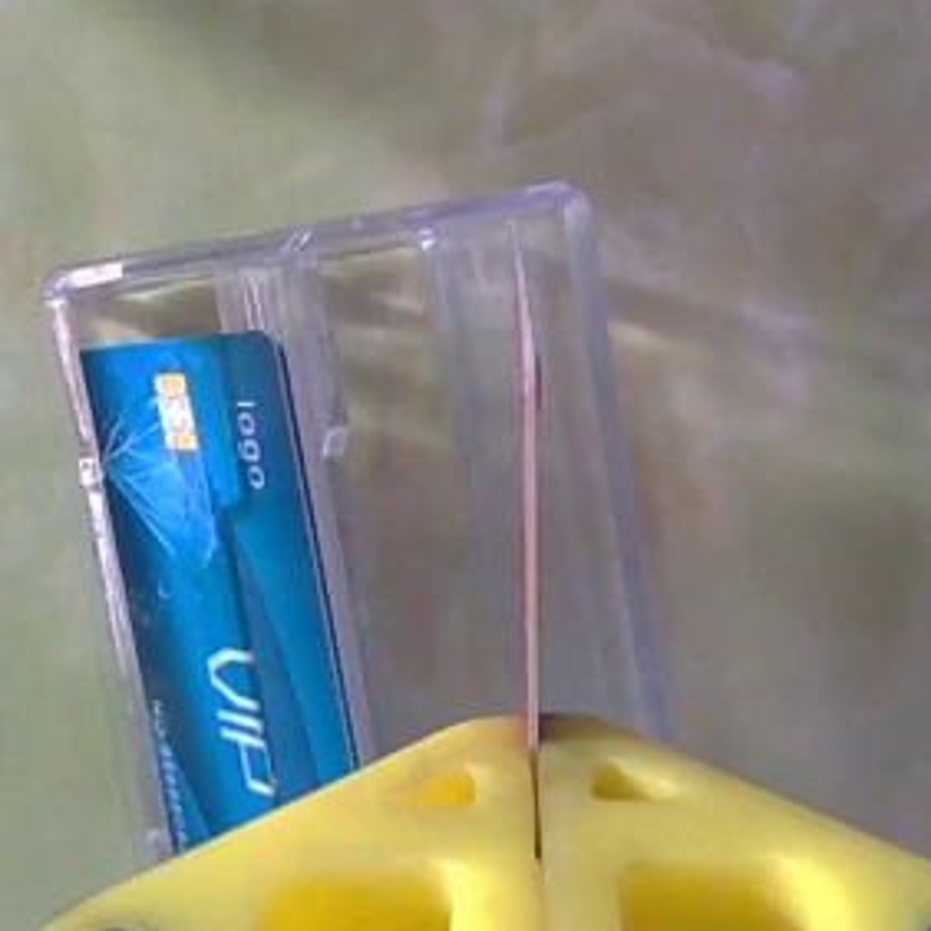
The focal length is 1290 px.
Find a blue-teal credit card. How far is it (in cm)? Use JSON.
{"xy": [189, 411], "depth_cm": 16.4}
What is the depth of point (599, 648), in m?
0.21
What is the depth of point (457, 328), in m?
0.21
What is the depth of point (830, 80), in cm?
20.7
